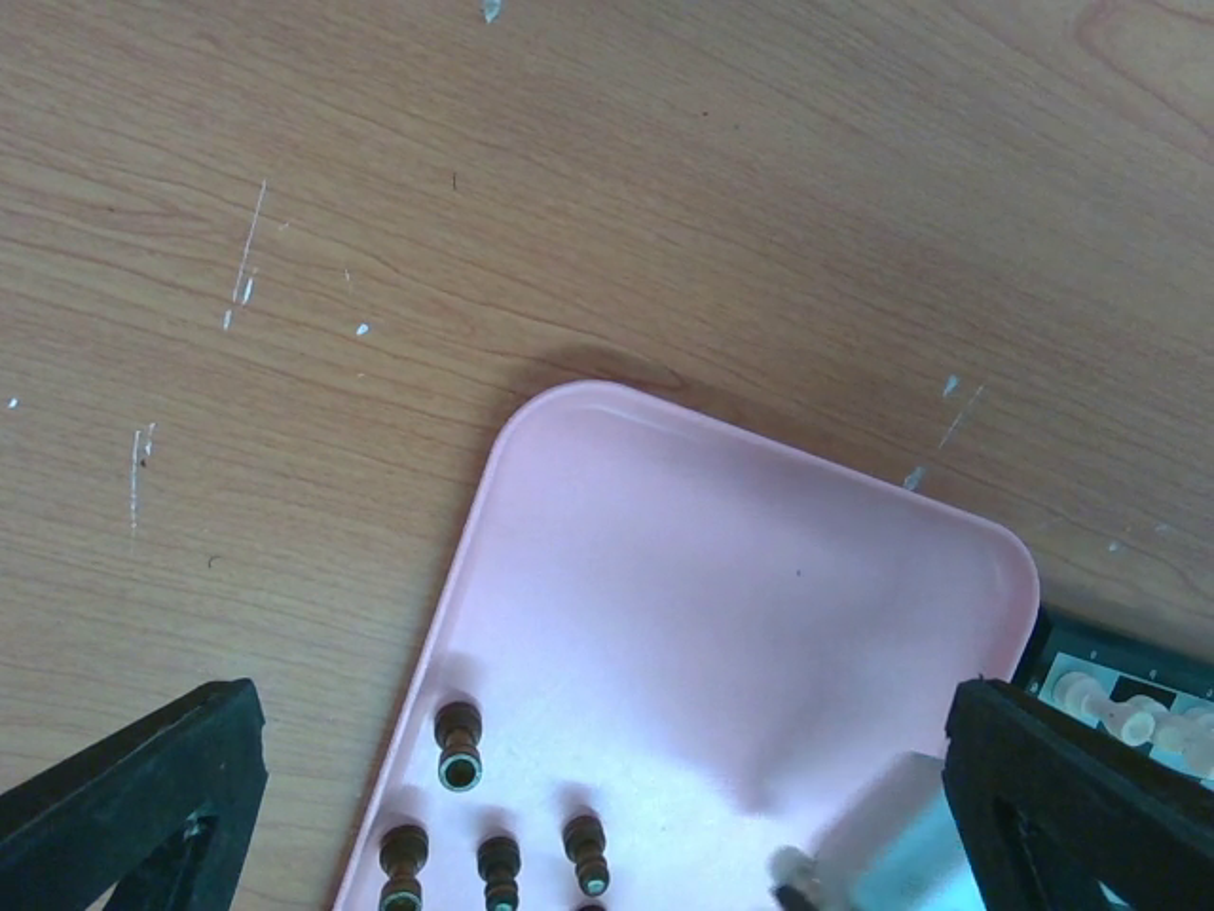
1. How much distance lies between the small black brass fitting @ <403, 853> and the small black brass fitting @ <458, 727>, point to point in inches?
Approximately 1.9 inches.
